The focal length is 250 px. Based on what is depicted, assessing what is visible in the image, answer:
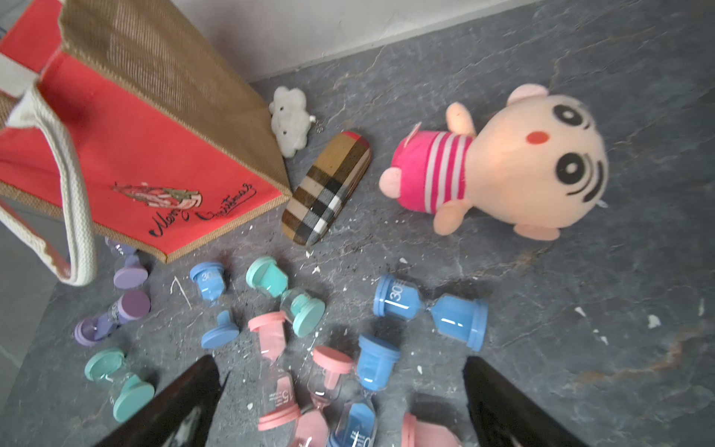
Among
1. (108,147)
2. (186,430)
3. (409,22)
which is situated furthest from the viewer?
(409,22)

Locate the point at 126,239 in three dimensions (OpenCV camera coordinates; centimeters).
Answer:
(-32.4, 2.2, 36.8)

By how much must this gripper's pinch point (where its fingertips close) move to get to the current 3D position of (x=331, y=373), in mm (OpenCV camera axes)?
(-16, 97, 169)

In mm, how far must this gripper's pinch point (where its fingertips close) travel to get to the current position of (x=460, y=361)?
204

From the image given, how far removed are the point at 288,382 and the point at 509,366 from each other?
23.1 cm

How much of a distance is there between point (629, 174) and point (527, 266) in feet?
0.424

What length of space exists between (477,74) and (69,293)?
81.0 centimetres

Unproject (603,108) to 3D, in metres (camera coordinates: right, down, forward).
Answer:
(0.281, -0.117, 0.273)

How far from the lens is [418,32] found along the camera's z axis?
0.396 metres

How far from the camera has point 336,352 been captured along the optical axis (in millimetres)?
272

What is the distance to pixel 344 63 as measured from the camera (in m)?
0.430

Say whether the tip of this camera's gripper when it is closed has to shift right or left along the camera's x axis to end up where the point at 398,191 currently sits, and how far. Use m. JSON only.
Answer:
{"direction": "right", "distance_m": 0.055}

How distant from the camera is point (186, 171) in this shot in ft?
0.931

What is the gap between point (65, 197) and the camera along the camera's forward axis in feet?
0.614

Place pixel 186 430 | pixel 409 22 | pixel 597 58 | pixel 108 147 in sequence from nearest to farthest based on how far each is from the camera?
pixel 186 430 → pixel 108 147 → pixel 597 58 → pixel 409 22

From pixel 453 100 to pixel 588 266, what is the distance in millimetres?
234

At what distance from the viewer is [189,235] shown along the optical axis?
0.396 meters

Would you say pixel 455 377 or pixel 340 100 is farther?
pixel 340 100

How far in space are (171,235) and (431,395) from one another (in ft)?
1.344

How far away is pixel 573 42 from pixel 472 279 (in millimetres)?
304

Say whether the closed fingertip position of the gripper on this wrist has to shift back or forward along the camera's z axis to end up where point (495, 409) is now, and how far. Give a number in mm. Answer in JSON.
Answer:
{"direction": "back", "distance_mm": 21}

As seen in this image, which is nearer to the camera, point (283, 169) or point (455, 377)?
point (455, 377)

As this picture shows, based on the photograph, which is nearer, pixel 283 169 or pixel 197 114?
pixel 197 114

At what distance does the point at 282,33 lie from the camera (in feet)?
1.425

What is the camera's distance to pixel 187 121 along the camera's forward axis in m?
0.236

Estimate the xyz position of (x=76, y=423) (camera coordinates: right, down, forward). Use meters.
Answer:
(-0.417, 0.288, 0.386)

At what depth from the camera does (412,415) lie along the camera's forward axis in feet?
0.744
